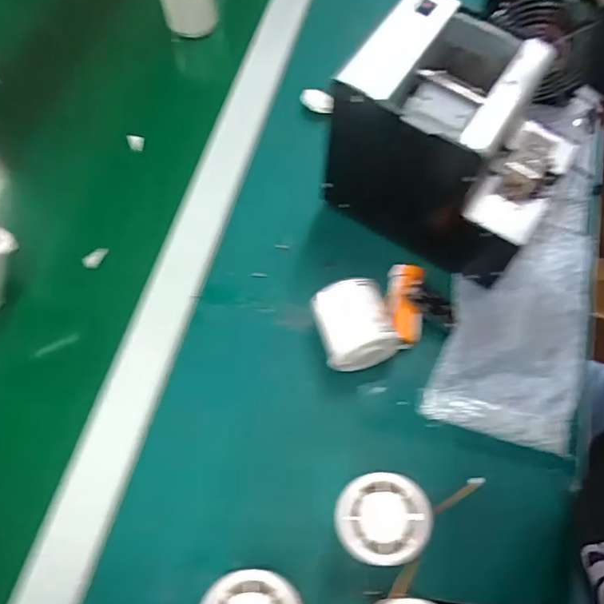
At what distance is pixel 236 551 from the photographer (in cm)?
37.8

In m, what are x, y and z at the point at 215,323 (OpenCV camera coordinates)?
(-0.074, 0.019, 0.456)

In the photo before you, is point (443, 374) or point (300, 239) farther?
point (300, 239)

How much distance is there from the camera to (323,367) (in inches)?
17.46

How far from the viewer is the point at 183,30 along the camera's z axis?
61.3 centimetres

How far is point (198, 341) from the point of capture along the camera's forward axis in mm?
450

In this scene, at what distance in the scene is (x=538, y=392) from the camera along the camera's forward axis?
16.86 inches

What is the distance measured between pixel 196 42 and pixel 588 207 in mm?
481

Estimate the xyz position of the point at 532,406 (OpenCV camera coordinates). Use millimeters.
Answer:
(195, 88, 424)

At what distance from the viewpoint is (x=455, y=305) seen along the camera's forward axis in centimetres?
44.9

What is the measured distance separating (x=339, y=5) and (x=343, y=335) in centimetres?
38.7

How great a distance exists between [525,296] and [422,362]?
0.114 metres

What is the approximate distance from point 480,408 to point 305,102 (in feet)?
1.150

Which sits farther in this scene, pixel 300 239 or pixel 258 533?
pixel 300 239

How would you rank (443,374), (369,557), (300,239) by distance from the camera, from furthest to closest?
(300,239), (443,374), (369,557)

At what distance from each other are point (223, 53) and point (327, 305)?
0.421 metres

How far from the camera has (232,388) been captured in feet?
1.422

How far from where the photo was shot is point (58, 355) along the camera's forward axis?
53.9cm

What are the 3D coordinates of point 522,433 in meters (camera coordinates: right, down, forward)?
(0.183, 0.109, 0.415)

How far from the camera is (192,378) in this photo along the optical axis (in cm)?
43.8

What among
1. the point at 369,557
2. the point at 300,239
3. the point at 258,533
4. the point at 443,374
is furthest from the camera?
the point at 300,239

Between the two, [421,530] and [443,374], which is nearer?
[421,530]

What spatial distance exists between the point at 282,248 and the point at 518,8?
304 mm
